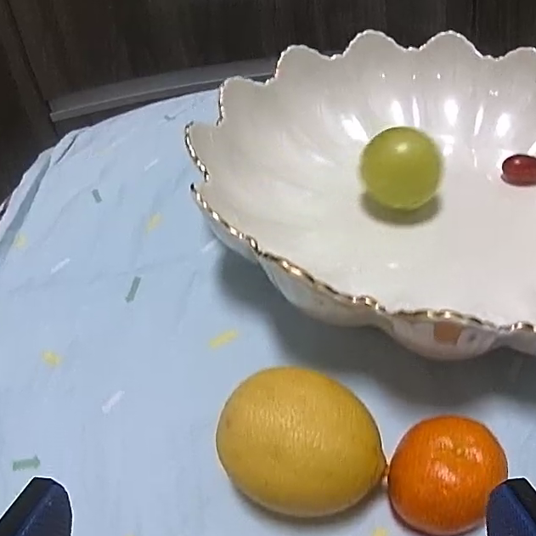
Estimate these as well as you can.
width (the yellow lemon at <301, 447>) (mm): 59
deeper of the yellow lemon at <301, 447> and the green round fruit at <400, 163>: green round fruit
